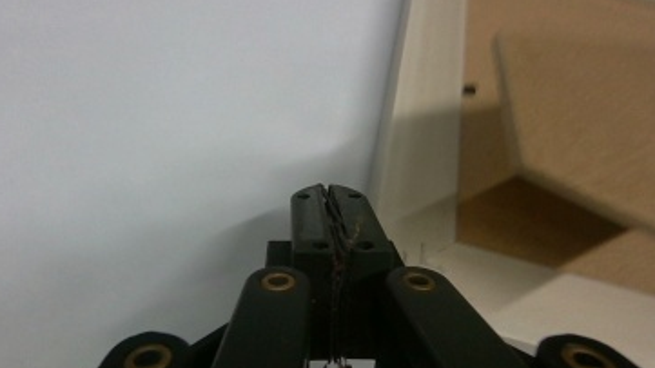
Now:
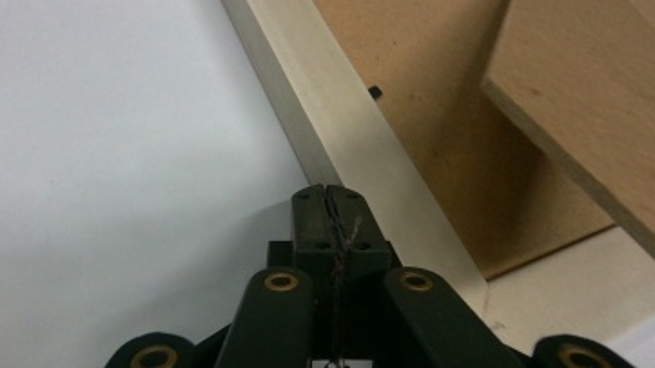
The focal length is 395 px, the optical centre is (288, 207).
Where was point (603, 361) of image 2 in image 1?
on the gripper
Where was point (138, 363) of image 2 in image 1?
on the gripper
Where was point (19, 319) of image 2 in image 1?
out of view
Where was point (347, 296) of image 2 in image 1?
moved
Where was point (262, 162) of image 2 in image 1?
hidden
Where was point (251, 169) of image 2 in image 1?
hidden
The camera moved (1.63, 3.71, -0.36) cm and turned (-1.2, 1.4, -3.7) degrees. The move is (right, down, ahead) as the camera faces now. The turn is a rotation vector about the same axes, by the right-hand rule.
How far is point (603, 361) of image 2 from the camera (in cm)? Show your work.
Match in image 1: it moves with the camera, so can't triangulate
Depth: about 5.7 cm
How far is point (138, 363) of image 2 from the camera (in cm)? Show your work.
Match in image 1: it moves with the camera, so can't triangulate
Depth: about 5.8 cm
